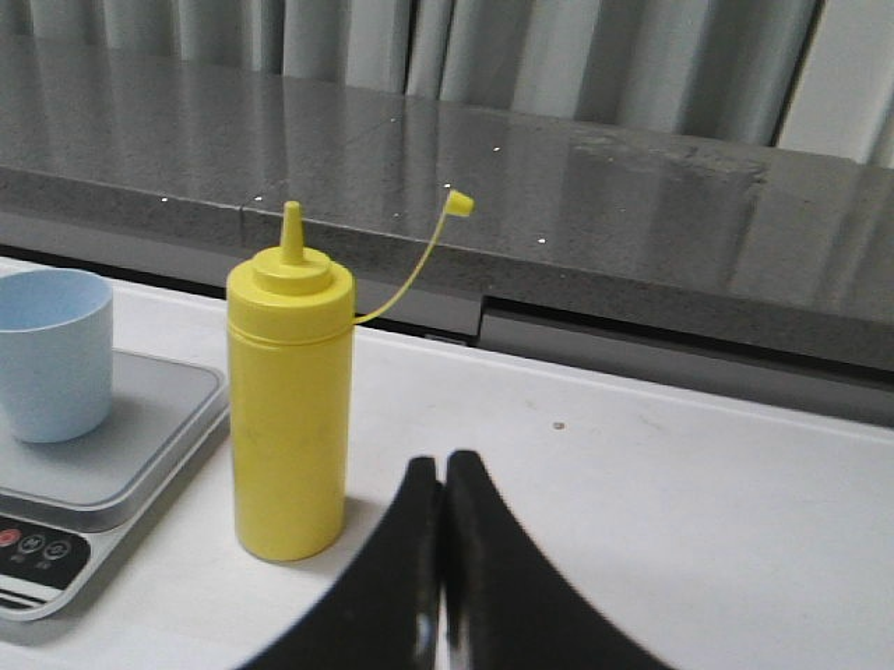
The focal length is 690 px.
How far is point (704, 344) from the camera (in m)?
0.59
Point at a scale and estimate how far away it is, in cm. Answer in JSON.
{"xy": [76, 494], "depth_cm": 37.0}
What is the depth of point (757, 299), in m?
0.54
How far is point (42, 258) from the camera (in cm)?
70.4
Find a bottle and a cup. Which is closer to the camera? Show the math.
Bottle: at (289, 296), depth ≈ 32.2 cm
Cup: at (53, 310), depth ≈ 41.9 cm
Comparison: 32.2 < 41.9
Closer to the camera: bottle
